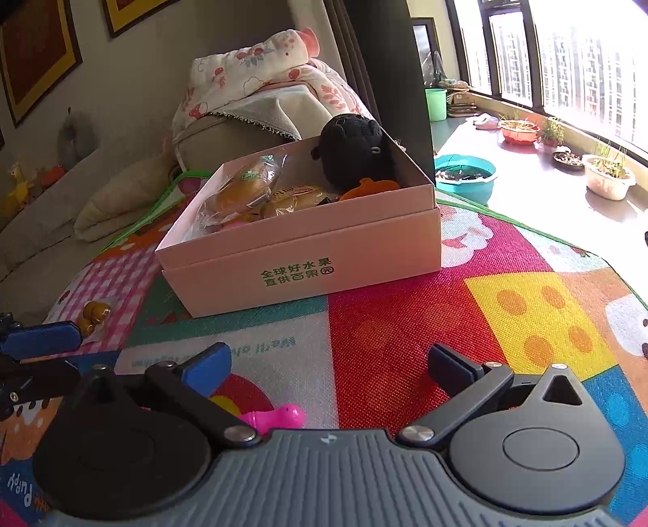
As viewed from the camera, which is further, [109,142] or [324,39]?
[109,142]

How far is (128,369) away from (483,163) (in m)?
1.551

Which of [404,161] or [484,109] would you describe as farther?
[484,109]

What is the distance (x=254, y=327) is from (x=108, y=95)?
1.527 meters

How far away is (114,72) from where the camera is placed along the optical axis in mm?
902

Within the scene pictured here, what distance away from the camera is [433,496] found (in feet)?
0.125

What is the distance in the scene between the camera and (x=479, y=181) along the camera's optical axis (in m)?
1.086

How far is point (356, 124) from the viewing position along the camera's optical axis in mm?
269

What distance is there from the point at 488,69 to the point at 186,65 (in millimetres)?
2859

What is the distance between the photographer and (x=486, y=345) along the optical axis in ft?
0.498

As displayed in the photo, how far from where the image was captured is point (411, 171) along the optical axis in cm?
21.6

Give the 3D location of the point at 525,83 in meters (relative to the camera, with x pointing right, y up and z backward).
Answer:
(1.746, 1.688, -1.849)

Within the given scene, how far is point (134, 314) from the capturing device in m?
0.260

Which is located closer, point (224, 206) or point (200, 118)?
point (224, 206)

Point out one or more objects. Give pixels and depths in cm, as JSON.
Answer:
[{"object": "play mat", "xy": [405, 324], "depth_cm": 17.9}, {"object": "small pink toy", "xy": [279, 417], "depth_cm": 13.9}, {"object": "pink box", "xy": [308, 259], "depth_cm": 19.7}, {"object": "black plush", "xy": [356, 150], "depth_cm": 27.0}]

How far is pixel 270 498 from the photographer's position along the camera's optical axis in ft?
0.127

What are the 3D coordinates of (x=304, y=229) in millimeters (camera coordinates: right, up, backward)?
(-15, 27, -186)

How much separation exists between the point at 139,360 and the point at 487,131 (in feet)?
8.840
